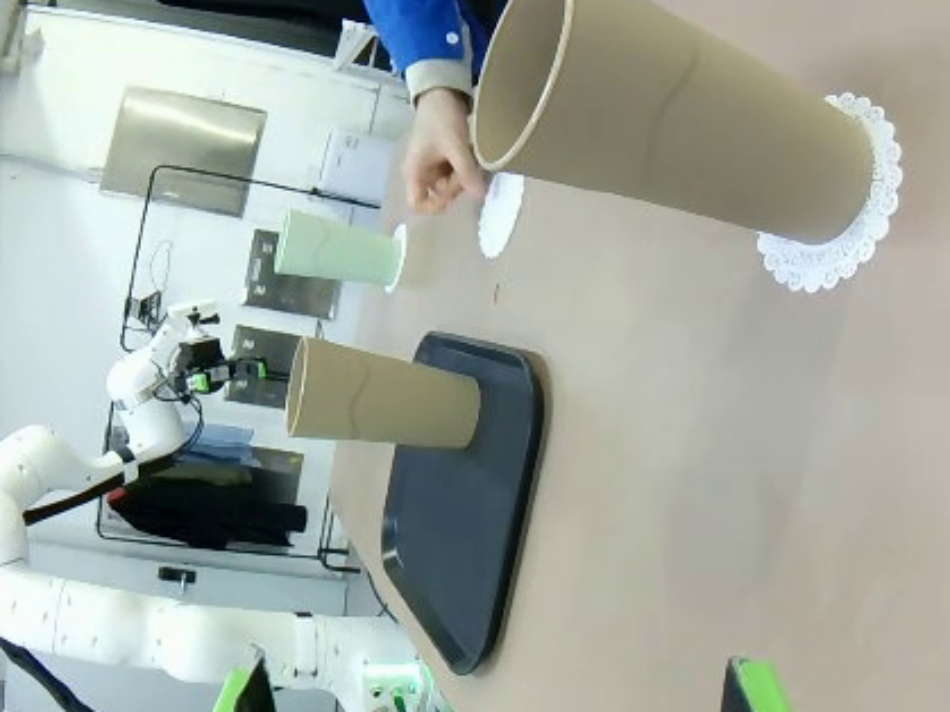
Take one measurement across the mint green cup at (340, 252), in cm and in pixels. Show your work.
Real size ≈ 7.5 cm
Opposite edges: (336, 280), (345, 224)
Size in pixels = sqrt((345 - 336)^2 + (280 - 224)^2) = 57 px
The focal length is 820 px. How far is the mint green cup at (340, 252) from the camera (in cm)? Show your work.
Depth = focal length * real size / size in pixels = 820 * 7.5 / 57 = 107.9 cm
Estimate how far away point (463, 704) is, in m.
0.667
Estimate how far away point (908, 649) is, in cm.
27.4
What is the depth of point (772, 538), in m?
0.356
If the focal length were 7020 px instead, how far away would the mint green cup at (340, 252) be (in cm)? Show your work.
Depth = focal length * real size / size in pixels = 7020 * 7.5 / 57 = 923.7 cm
